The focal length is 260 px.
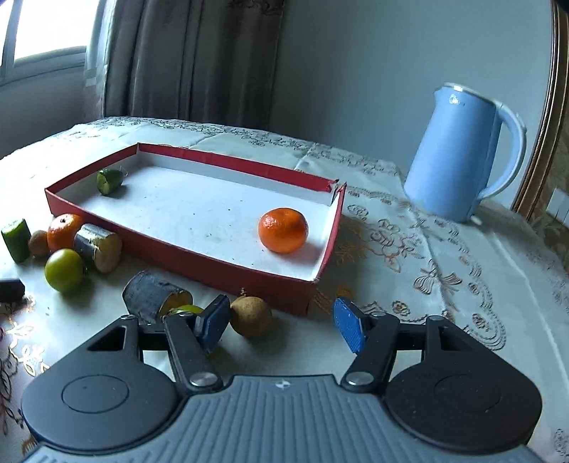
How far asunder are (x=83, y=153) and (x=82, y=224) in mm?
331

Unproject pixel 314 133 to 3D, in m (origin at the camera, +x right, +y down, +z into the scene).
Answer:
(0.157, -0.492, 1.195)

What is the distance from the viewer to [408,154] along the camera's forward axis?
38.84 inches

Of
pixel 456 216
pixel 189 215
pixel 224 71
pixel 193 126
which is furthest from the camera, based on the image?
pixel 224 71

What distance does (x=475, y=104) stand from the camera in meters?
0.299

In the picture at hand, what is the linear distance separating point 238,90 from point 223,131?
704 mm

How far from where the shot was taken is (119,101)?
27.68 inches

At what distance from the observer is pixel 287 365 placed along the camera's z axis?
0.500ft

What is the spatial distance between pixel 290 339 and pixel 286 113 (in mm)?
1265

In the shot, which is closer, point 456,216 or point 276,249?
point 276,249

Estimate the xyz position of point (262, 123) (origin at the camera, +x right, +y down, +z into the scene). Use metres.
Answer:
(-0.103, -0.601, 1.321)

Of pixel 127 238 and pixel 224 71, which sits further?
pixel 224 71

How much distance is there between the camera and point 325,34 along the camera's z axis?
95.1 centimetres

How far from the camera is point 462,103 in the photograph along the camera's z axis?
0.315 m

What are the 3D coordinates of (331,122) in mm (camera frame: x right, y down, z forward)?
(226, -522, 1125)

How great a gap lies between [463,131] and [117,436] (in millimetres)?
487

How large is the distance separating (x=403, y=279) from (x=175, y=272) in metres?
0.208

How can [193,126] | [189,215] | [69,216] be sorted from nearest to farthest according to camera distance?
[69,216], [189,215], [193,126]

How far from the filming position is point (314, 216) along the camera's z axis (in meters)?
0.305

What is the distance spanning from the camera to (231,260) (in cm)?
22.4

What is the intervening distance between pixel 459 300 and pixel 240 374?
0.224 metres

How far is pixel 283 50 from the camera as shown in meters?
1.097

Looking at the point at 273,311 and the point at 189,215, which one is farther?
the point at 189,215
